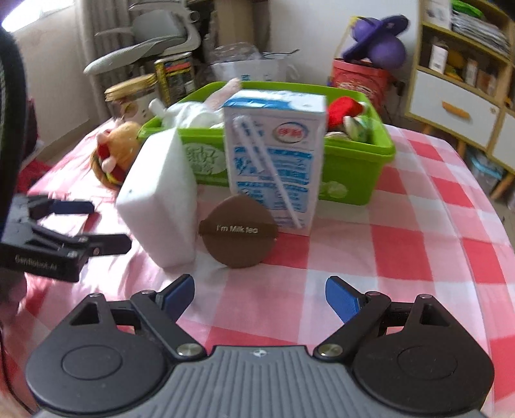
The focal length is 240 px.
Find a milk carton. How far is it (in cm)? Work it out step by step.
Location: (274, 164)
Endpoints: (225, 159), (323, 164)
Span in pixels = √((323 - 225)² + (164 - 159)²) = 98 px
Real span ≈ 6.6 cm
Depth = focal length × real span / span in pixels = 240 × 6.6 / 98 = 16.2 cm
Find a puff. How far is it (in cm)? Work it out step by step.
Location: (238, 231)
Endpoints: (215, 207), (264, 259)
Span in pixels = √((264 - 215)² + (259 - 207)²) = 71 px
Real span ≈ 5.2 cm
Depth = focal length × real span / span in pixels = 240 × 5.2 / 71 = 17.6 cm
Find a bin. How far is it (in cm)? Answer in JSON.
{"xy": [354, 167], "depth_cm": 18.9}
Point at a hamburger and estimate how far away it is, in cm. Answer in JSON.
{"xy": [114, 156], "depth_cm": 21.4}
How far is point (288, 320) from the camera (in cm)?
14.6
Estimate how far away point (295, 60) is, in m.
1.106
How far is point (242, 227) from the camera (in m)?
0.172
